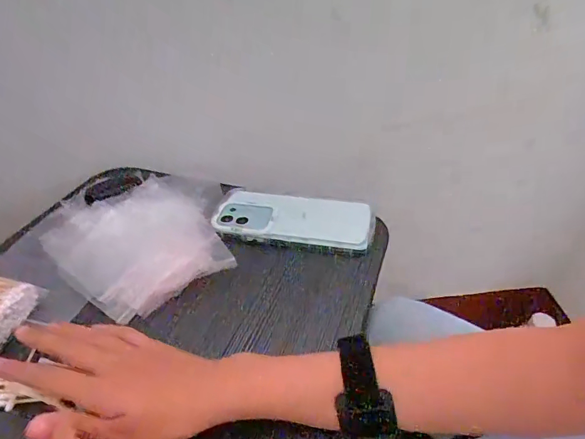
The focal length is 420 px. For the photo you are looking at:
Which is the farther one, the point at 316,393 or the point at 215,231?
the point at 215,231

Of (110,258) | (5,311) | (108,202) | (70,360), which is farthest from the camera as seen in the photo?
(108,202)

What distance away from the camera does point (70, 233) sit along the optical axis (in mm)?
415

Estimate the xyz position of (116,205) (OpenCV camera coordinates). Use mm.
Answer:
(-187, -15, 444)

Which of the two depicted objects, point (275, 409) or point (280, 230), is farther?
point (280, 230)

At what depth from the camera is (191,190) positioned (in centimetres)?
47.8

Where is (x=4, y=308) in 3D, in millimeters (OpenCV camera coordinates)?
(-232, 71, 337)

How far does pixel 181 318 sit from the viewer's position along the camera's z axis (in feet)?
1.16

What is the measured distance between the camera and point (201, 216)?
44.5 cm

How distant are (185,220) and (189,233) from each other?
0.02m

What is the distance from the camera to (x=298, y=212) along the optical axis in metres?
0.45

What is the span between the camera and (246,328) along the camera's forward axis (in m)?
0.35

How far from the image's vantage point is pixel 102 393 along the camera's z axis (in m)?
0.27

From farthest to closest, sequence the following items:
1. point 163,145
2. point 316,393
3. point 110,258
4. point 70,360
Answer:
point 163,145 > point 110,258 > point 70,360 > point 316,393

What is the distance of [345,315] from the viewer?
0.36 metres

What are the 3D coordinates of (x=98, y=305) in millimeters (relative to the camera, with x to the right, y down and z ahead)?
(-167, 74, 358)

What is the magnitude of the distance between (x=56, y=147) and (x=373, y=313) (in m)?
0.45

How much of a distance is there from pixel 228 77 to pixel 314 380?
0.942 ft

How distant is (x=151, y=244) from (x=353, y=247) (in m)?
0.20

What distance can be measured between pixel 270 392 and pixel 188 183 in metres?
0.29

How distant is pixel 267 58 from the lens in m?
0.36

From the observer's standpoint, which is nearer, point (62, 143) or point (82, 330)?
point (82, 330)
